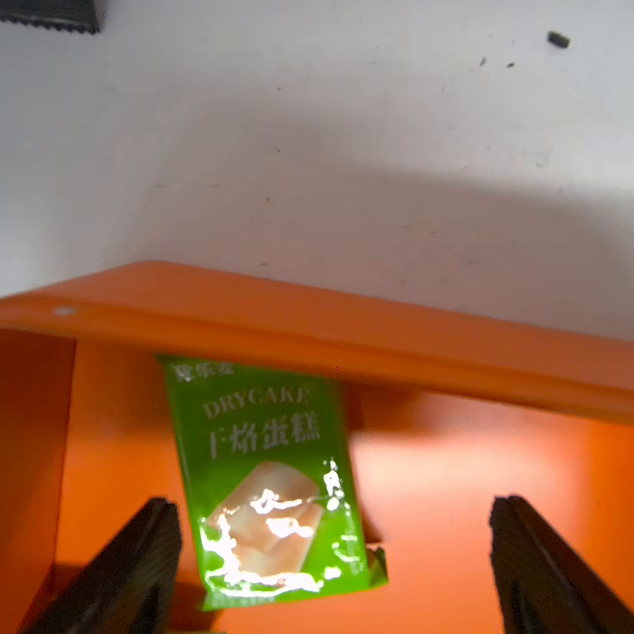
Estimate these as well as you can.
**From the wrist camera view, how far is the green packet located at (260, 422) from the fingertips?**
0.029 meters

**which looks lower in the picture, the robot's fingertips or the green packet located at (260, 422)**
the robot's fingertips

